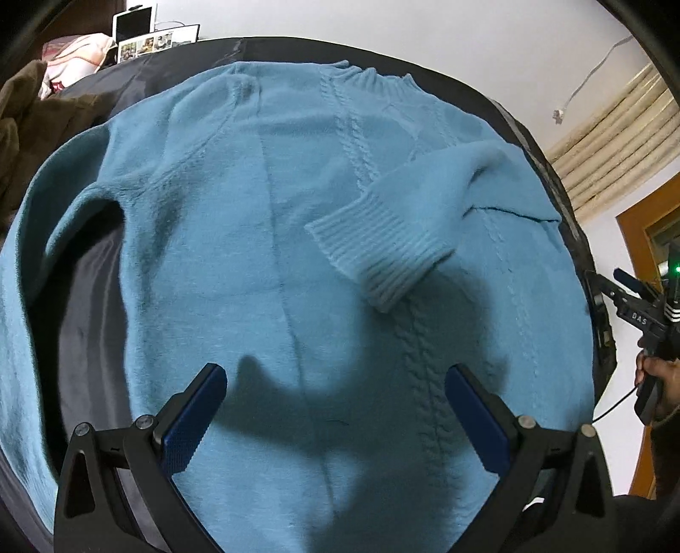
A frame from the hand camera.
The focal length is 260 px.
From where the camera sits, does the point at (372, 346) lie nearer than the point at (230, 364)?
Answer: No
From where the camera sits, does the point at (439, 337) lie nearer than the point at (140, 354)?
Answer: No
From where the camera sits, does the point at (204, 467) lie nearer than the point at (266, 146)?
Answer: Yes
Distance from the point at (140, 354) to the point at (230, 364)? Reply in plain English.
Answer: They're about 70 mm apart.
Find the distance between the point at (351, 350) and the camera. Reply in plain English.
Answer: Looks like 192 mm.
